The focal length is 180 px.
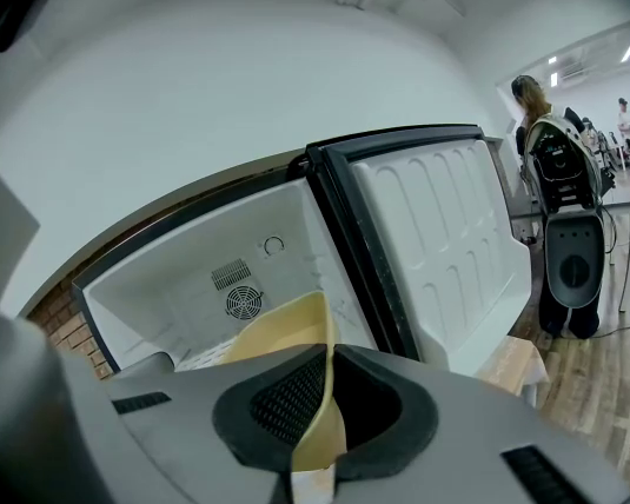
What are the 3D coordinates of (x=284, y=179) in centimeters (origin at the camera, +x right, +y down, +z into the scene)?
(-4.3, -9.9, 23.7)

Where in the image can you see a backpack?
(555, 156)

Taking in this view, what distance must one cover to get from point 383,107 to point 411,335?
0.982 metres

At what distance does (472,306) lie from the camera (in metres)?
0.259

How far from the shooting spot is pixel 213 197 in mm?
213

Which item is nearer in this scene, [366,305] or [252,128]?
[366,305]

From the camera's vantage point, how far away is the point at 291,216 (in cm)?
30.2

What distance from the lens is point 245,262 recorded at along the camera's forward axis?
42.2cm

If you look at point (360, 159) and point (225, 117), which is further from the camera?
point (225, 117)

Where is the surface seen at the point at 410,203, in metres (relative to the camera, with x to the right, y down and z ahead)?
(0.128, -0.068, 0.218)

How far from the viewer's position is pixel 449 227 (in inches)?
9.45

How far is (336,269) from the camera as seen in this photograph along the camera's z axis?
0.259 meters

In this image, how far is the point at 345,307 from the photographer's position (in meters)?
0.288

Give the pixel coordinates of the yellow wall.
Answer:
[336,431]

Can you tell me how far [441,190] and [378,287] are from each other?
190mm

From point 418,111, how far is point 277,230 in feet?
3.571

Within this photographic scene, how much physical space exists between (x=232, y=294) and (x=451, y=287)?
0.455 metres

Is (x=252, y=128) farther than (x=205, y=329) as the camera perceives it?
Yes

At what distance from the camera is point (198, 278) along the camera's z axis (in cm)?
39.2
